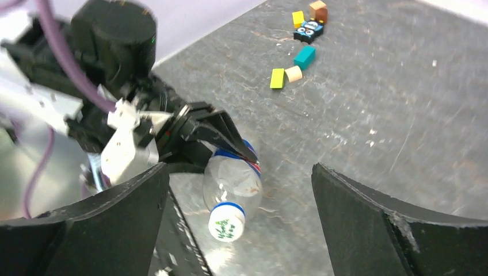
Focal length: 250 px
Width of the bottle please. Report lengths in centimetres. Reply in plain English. A gripper closing on the bottle needs an opening of about 6.4 centimeters.
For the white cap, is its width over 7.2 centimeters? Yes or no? no
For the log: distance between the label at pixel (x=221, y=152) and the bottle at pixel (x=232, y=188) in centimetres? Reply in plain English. The actual distance between the label at pixel (x=221, y=152) and the bottle at pixel (x=232, y=188) is close to 6.6 centimeters.
